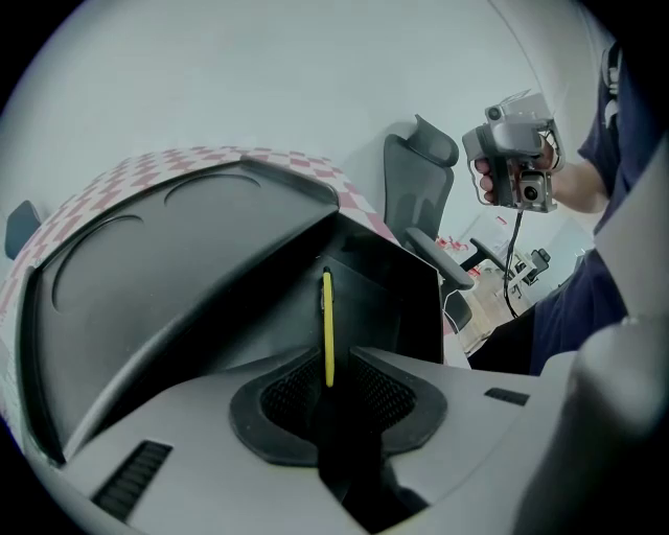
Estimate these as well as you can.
point (277,208) distance from viewpoint: 109 millimeters
the open black box at pixel (388,301) distance from viewpoint: 165 millimeters
point (392,227) distance from viewpoint: 670 millimeters
point (383,338) distance from viewpoint: 135 millimeters
